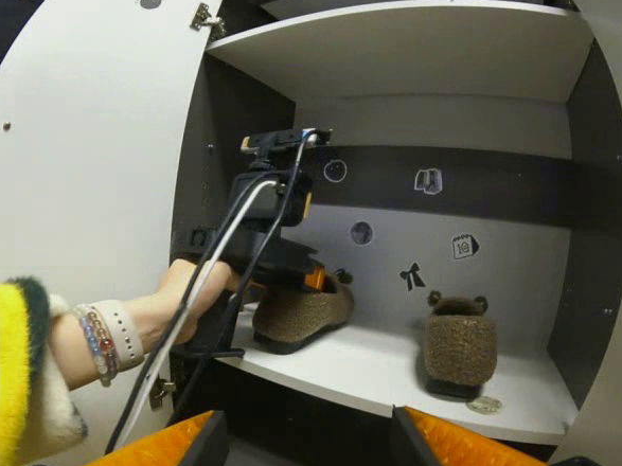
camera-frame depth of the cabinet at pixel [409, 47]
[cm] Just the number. 38.2
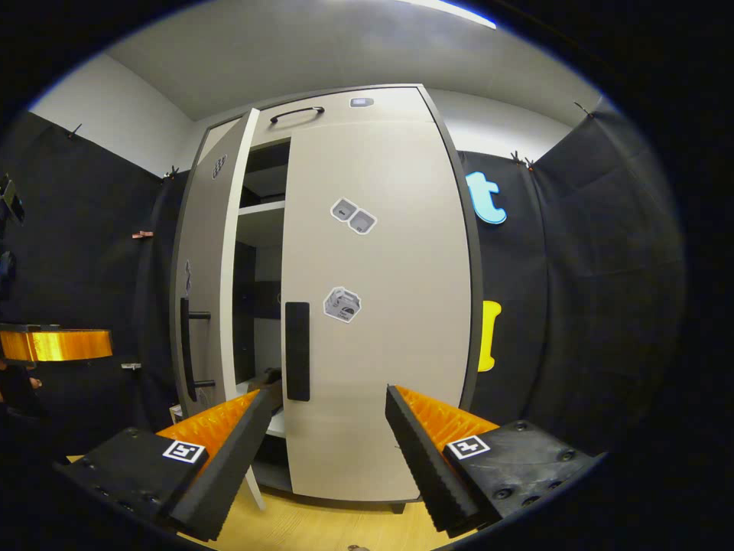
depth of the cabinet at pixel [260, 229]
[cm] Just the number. 52.1
